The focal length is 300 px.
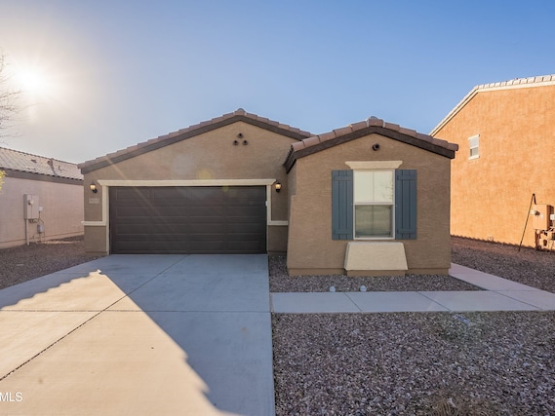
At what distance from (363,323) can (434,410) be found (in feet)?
5.69

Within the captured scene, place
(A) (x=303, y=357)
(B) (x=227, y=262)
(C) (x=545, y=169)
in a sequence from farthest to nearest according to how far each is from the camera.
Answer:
(C) (x=545, y=169) → (B) (x=227, y=262) → (A) (x=303, y=357)

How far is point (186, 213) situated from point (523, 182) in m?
12.5

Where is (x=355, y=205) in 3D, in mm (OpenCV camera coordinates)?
(1810, -70, 7020)

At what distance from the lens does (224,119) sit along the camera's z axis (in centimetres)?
980

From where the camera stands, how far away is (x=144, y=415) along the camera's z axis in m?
2.38

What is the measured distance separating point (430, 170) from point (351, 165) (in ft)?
6.07

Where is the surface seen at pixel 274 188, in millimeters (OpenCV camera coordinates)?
(-114, -651, 9849)

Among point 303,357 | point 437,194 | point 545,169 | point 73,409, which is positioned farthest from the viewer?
point 545,169

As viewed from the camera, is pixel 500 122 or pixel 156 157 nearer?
pixel 156 157

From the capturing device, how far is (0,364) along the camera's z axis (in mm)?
3043

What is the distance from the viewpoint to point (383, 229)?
7.11 metres

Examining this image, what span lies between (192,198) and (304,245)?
4833 millimetres

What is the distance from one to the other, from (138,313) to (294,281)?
10.6ft

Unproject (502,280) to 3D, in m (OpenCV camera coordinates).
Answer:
(5.01, 1.61, 6.86)

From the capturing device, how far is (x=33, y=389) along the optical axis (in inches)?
105

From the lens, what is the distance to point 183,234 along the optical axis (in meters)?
9.95

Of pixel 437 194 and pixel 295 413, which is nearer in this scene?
pixel 295 413

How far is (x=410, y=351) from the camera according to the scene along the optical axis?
3500 millimetres

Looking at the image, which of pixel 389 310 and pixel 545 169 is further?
pixel 545 169

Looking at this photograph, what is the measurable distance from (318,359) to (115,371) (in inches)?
84.1

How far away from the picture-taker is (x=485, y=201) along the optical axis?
13.4m

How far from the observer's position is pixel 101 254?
382 inches
